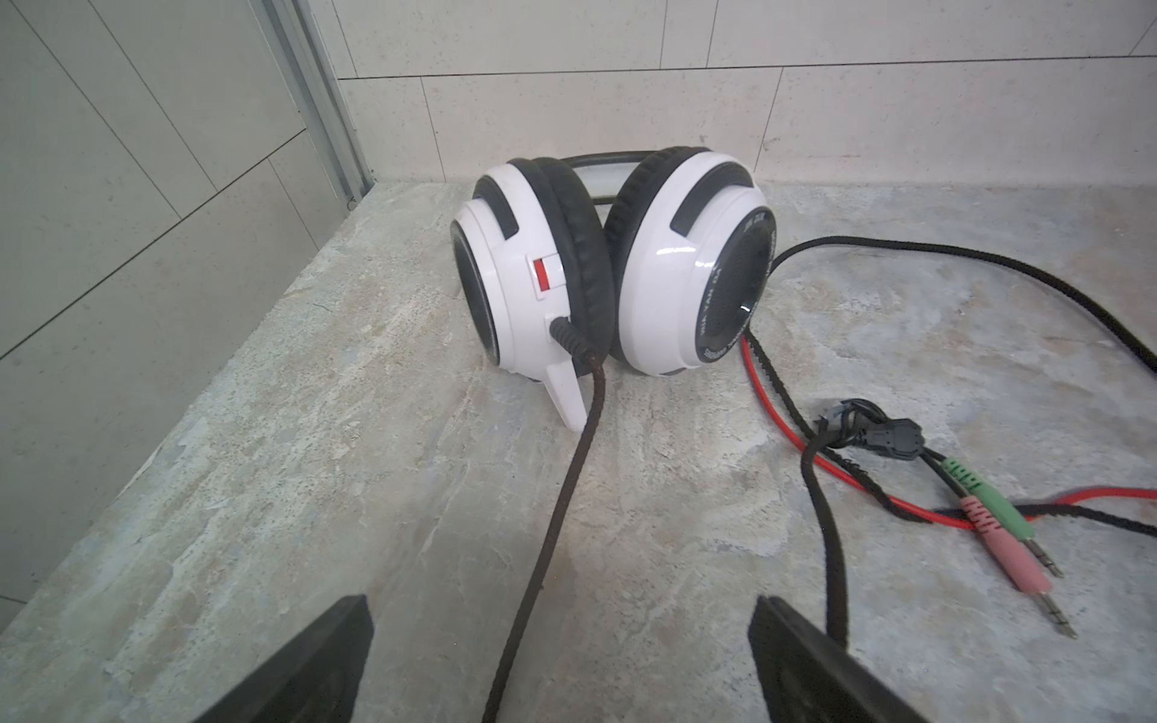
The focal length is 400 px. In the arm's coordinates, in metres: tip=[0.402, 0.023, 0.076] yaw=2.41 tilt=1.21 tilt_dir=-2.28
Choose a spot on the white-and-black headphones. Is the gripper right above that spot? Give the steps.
White-and-black headphones: at (614, 262)
Going straight down, the gripper lands at: (567, 675)
Gap right in the picture ≈ 0.026 m
Gap up in the picture ≈ 0.123 m
Picture right, in the arm's axes = (cos(yaw), sin(yaw)) = (cos(2.41), sin(2.41)) = (-0.744, 0.668)
Picture up, in the arm's axes = (-sin(yaw), cos(yaw)) = (-0.668, -0.744)
Move = gap right × picture right + gap up × picture up = 0.026 × (-0.744, 0.668) + 0.123 × (-0.668, -0.744) = (-0.102, -0.074) m
New position = tip + move = (0.402, 0.023) + (-0.102, -0.074) = (0.300, -0.051) m
Distance to move = √((-0.102)² + (-0.074)²) = 0.126 m
Lined up (within 0.02 m)? 0.126 ≥ 0.02, so no
